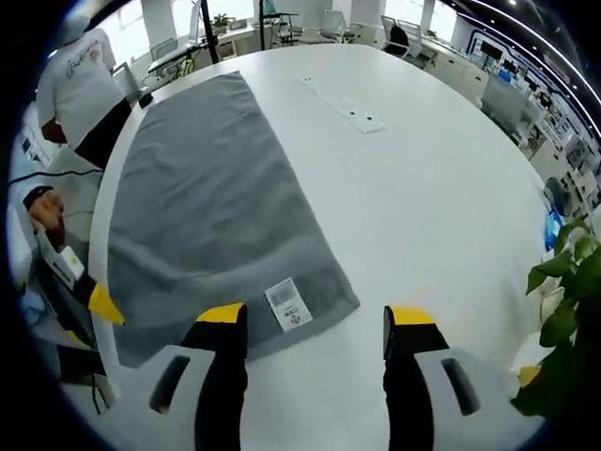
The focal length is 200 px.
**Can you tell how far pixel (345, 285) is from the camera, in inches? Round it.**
Estimated at 7 in.

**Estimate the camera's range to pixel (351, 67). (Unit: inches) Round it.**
About 19 in from the camera.

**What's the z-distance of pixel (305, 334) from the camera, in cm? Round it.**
I'd estimate 16 cm.

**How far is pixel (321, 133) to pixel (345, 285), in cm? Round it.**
It comes to 23 cm.

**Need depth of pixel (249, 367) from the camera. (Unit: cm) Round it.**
The depth is 15 cm.

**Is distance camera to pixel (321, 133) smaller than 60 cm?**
Yes

